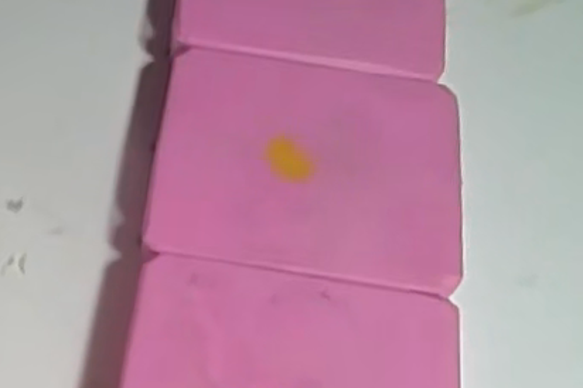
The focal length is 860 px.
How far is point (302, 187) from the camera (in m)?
0.191
